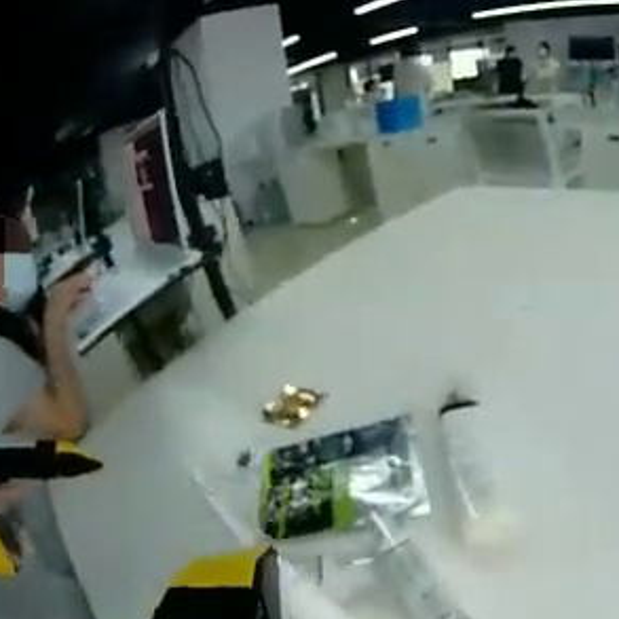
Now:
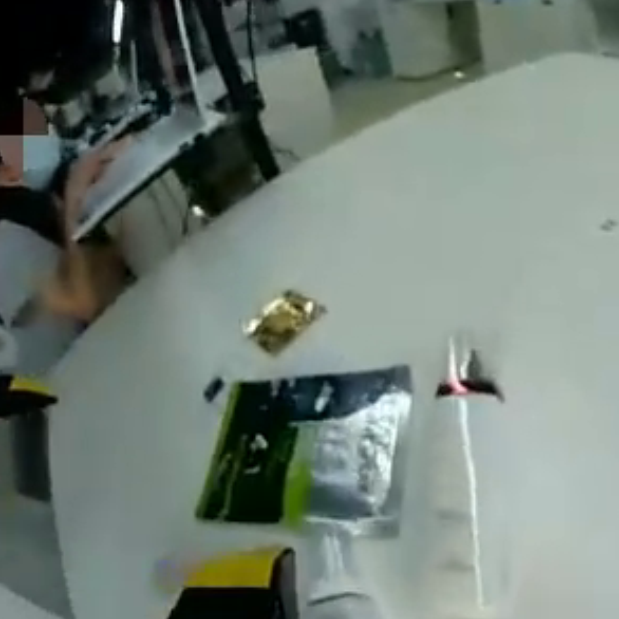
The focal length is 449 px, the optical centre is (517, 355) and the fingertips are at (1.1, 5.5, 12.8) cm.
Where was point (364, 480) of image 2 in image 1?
[396, 489]
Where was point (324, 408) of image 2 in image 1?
[350, 452]
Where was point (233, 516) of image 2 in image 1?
[290, 533]
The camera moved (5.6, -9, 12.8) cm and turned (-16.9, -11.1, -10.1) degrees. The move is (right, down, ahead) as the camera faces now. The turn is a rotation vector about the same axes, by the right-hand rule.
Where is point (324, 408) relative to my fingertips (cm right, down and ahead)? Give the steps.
Same point in image 1: (350, 452)
Lens distortion: significant, but it mostly cancels in the depth
Without the rotation = (350, 452) rotated by (16.9, 11.1, 10.1) degrees = (443, 295)
Shift in x = 443 - 324 = 119 px
Pixels from centre = 443 - 517 = -74 px
Depth = (focal length * move right - pixels from centre * move ahead) / shift = (449 * 5.6 - (-74) * 12.8) / 119 = (2514.4 - (-947.2)) / 119 = 3461.6 / 119 = 29.1 cm
Right of the camera ≈ -13.5 cm
Down from the camera ≈ 3.7 cm
Offset = (right, down, depth) - fingertips = (-13.5, 3.7, 29.1) - (1.1, 5.5, 12.8) = (-14.6, -1.8, 16.3) cm
Between the fingers? no
